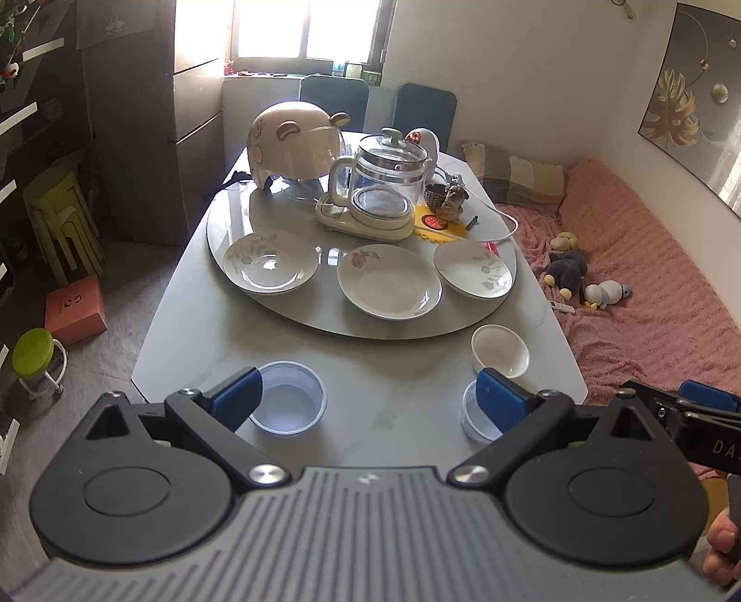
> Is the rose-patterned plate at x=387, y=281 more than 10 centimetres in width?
yes
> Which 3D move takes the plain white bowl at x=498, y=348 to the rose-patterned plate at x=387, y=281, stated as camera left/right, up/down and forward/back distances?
21.2 centimetres to the left, 12.9 centimetres up and 5.1 centimetres forward
